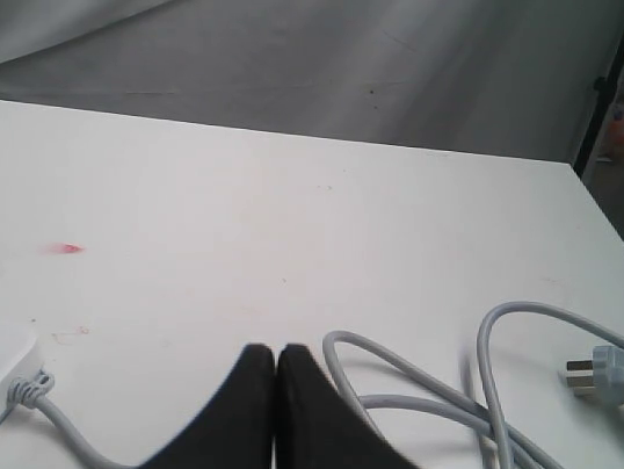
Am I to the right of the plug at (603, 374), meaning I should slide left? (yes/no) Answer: no
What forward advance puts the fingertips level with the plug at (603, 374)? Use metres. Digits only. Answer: 0.201
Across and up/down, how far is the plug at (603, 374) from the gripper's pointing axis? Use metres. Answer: right by 0.205, then down by 0.118
